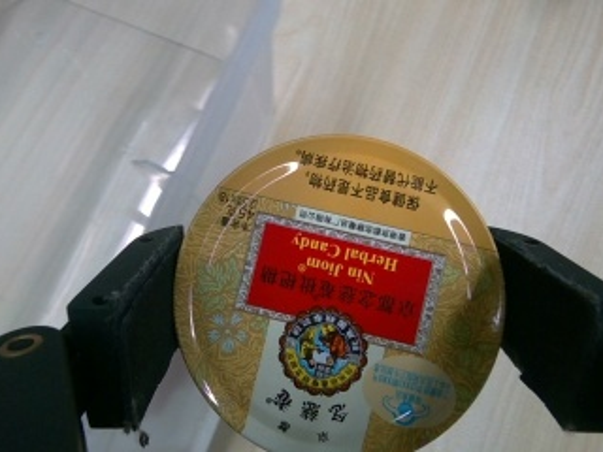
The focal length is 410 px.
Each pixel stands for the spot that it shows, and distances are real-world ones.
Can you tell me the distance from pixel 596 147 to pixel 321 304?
242 millimetres

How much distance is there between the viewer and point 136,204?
22.5cm

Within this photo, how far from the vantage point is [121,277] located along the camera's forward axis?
7.3 cm

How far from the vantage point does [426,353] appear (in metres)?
0.081

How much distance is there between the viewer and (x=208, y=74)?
0.789 ft

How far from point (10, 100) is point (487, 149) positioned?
0.913 feet

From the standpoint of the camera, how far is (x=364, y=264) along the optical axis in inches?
3.22

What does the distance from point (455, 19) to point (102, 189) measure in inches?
9.23

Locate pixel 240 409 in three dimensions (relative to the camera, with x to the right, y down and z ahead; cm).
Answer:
(-1.2, 3.6, 8.0)

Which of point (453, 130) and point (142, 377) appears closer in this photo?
point (142, 377)

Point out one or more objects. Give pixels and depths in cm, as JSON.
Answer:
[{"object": "round candy tin", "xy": [340, 292], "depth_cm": 8.1}]

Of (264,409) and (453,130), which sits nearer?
(264,409)

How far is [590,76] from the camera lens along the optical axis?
9.85 inches

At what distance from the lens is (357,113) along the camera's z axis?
24.0 cm

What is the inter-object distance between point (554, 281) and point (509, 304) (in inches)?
0.60

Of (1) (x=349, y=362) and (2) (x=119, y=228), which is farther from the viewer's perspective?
(2) (x=119, y=228)

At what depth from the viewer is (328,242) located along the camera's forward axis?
82 millimetres

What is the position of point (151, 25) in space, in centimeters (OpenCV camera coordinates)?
(-9.1, -12.2, 24.5)
